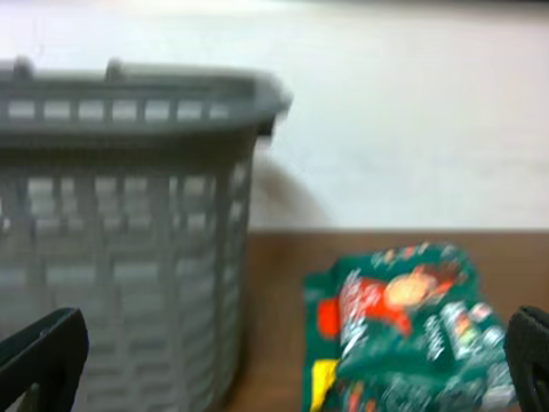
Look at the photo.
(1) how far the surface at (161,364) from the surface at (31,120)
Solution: 182 mm
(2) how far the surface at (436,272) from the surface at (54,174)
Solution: 352 mm
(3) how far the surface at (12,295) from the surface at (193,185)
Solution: 124 mm
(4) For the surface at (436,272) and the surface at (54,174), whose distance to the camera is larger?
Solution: the surface at (436,272)
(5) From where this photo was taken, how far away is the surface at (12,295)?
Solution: 222 mm
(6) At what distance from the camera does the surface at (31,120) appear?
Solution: 167 mm
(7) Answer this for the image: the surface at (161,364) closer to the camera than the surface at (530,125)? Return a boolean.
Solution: true
